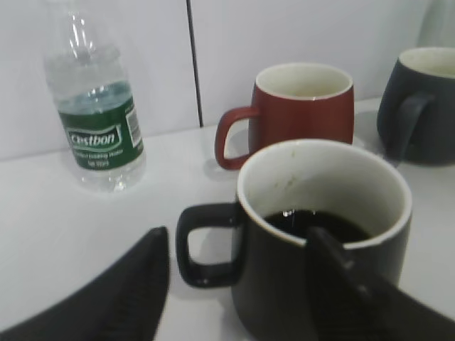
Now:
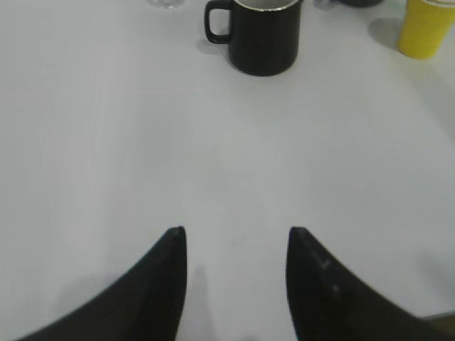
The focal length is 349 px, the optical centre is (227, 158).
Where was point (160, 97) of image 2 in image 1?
out of view
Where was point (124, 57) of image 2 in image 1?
out of view
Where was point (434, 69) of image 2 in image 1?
out of view
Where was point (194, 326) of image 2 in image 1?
out of view
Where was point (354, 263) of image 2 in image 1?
out of view
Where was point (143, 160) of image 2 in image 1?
out of view
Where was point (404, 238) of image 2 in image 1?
out of view
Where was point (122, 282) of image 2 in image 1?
on the gripper
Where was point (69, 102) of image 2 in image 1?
out of view
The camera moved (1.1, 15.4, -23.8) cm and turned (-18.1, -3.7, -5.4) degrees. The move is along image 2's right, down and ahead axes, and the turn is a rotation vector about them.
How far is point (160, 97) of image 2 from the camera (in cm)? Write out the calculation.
Match in image 1: out of view, so can't triangulate
Depth by eye ≈ 41.8 cm
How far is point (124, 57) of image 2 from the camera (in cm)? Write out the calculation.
Match in image 1: out of view, so can't triangulate
Depth by eye ≈ 46.9 cm
